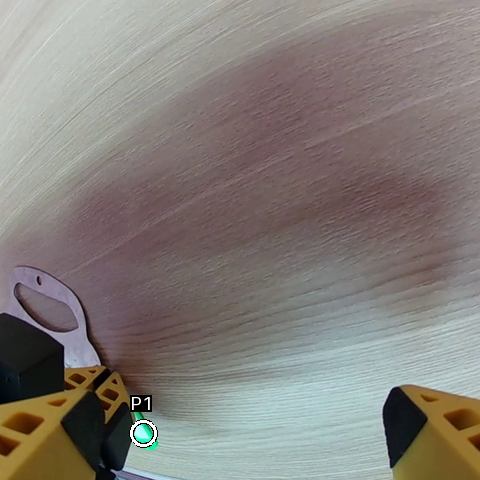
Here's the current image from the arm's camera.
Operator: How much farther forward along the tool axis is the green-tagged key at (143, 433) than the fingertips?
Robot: 7.0 cm.
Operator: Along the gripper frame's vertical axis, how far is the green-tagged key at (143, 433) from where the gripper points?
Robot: Down: 14.1 cm.
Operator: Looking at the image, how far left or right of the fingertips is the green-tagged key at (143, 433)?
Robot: Left: 7.7 cm.
